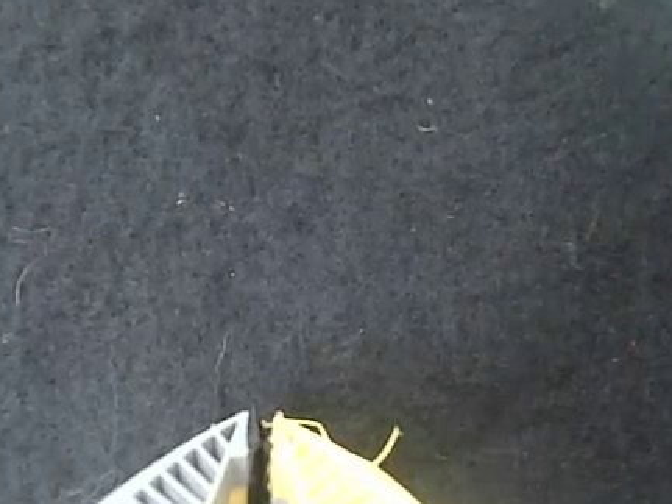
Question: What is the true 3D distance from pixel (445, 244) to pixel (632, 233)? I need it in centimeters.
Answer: 3.5 cm or so.

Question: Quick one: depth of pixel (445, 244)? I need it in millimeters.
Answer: The camera is 135 mm from pixel (445, 244).

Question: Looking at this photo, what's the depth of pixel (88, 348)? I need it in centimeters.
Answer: The camera is 13.1 cm from pixel (88, 348).

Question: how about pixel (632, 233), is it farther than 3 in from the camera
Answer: Yes.

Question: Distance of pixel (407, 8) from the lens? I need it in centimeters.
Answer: Pixel (407, 8) sits about 14.7 cm away.

